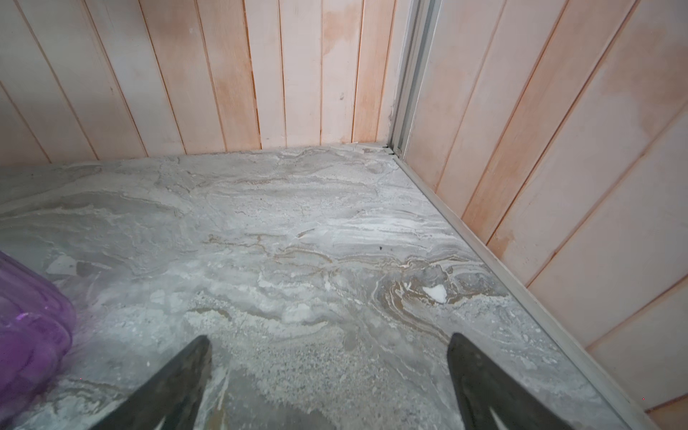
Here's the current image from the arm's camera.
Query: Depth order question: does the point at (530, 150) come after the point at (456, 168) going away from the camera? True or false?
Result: false
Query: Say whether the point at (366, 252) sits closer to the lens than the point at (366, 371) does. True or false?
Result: false
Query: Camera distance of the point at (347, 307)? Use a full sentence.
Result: The distance between the camera and the point at (347, 307) comes out to 21.0 cm.
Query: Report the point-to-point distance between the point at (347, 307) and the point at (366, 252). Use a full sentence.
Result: Measured point to point, the point at (347, 307) and the point at (366, 252) are 6.6 cm apart.
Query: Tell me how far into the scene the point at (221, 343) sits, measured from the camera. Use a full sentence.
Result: The photo places the point at (221, 343) at a depth of 18.5 cm.
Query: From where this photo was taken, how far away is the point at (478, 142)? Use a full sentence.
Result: From where the picture was taken, the point at (478, 142) is about 34.2 cm away.
